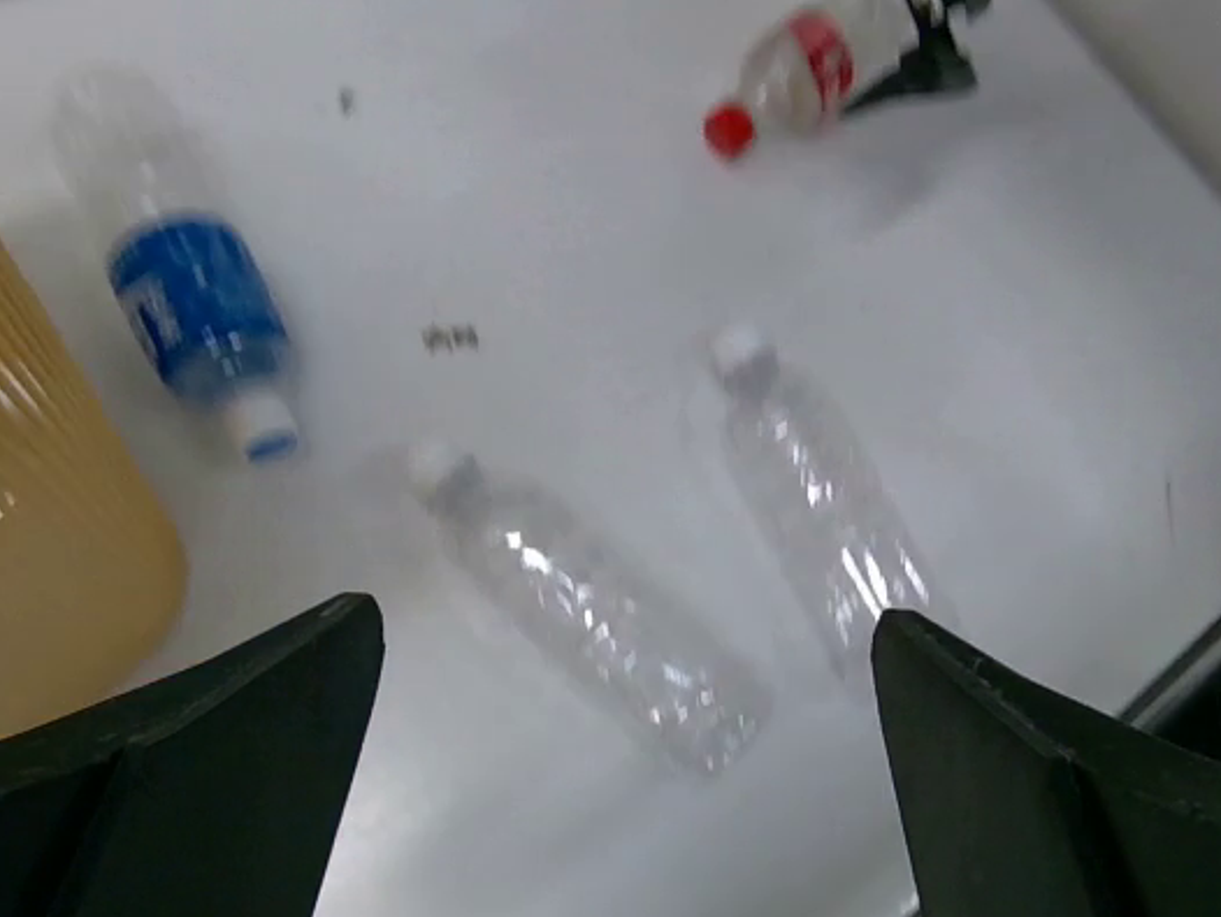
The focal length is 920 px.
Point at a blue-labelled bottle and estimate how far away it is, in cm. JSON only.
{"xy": [191, 291], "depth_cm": 41.7}
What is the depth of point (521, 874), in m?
0.420
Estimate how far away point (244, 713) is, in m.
0.102
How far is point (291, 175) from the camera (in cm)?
51.3
